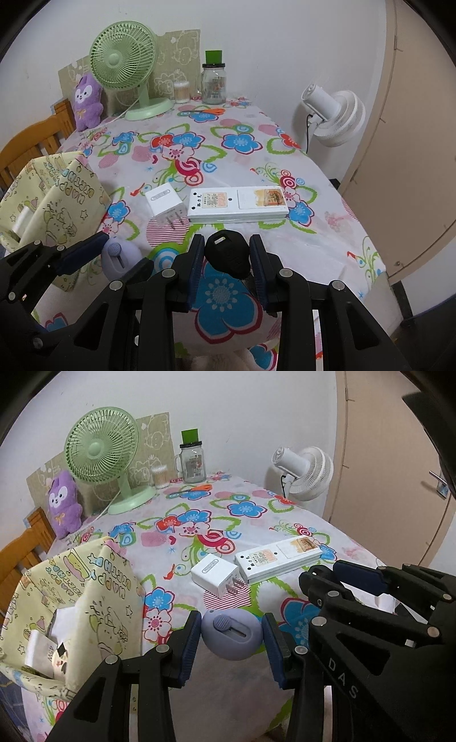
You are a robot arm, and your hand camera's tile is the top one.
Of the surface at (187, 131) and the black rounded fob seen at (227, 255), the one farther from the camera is the surface at (187, 131).
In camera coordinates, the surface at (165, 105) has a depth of 19.4 inches.
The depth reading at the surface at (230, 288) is 6.2 inches.
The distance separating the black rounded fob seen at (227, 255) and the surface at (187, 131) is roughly 13.2 inches.
